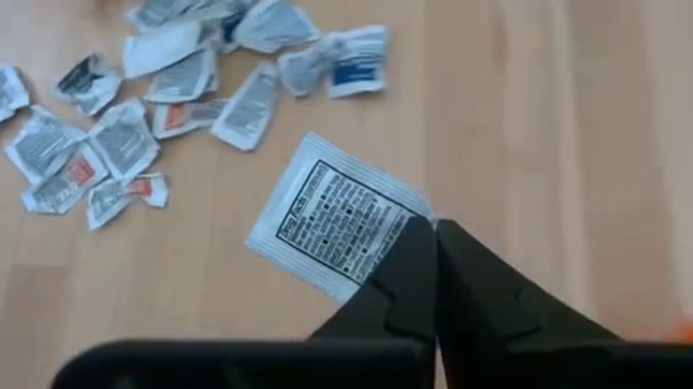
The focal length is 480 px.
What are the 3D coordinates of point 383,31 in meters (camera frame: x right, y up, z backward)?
(0.026, 0.111, -0.319)

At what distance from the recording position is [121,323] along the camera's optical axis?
0.315 m

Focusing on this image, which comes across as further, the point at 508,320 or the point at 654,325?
the point at 654,325

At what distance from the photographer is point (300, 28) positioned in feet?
1.083

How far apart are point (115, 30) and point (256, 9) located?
0.385 feet

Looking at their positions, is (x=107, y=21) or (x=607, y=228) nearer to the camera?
(x=607, y=228)

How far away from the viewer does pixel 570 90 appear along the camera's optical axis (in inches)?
11.29

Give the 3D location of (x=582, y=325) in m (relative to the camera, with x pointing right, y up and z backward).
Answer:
(0.030, -0.017, -0.060)

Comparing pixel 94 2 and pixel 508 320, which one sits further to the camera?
pixel 94 2

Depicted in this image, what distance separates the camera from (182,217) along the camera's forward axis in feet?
1.056

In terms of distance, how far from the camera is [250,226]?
311 millimetres

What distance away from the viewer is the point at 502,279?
7.3 centimetres

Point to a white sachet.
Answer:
(334,215)

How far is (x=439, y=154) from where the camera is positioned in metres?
0.296

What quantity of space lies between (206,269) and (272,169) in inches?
2.97

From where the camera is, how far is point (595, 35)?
29.1cm

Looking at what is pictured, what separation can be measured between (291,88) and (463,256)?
0.261 metres
